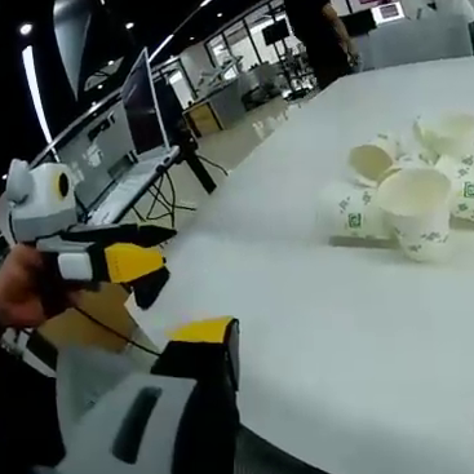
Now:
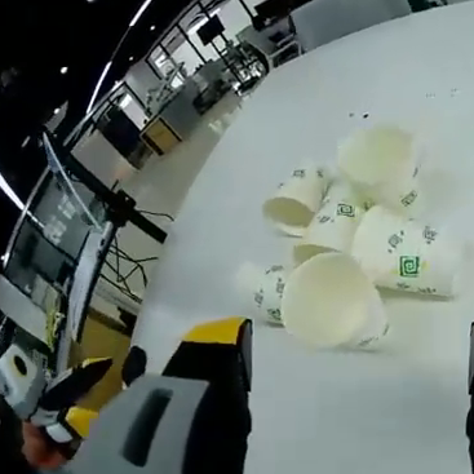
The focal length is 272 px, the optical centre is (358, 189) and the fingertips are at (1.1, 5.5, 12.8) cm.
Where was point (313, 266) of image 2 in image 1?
[408, 171]
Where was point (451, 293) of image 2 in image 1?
out of view
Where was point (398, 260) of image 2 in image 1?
[463, 184]
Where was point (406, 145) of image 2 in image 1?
[471, 125]
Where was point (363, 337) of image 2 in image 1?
[435, 228]
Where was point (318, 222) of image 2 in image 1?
[402, 161]
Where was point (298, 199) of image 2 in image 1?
[384, 149]
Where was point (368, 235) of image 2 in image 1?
[444, 167]
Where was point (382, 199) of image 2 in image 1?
[451, 153]
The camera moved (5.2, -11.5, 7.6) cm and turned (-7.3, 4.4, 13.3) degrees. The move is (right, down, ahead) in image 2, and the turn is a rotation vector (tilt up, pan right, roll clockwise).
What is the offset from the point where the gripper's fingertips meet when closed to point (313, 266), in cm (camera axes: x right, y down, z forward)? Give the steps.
In image 1: (408, 171)
Lens distortion: small
With the camera's turn undone = (408, 171) rotated by (7.3, -4.4, -13.3) degrees = (378, 128)
Shift in y = 128 - 266 = -138 px
Pixels from centre = 128 - 189 = -61 px
Depth = (focal length * move down - pixels from centre * move ahead) / shift = (272 * (-11.5) - (-61) * 7.6) / (-138) = (-3128 - (-463.6)) / (-138) = -2664.4 / (-138) = 19.3 cm
Right of the camera ~ -3.4 cm
Down from the camera ~ 5.7 cm
Offset = (right, down, depth) - fingertips = (-3.4, 5.7, 19.3) - (1.1, 5.5, 12.8) = (-4.5, 0.2, 6.5) cm
Between the fingers? no
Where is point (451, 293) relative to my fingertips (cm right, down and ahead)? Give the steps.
In image 1: out of view, so can't triangulate
Estimated depth ~ 19.2 cm
Right of the camera ~ 7.2 cm
Down from the camera ~ 8.1 cm
Offset = (right, down, depth) - fingertips = (7.2, 8.1, 19.2) - (1.1, 5.5, 12.8) = (6.1, 2.6, 6.4) cm
Between the fingers? no
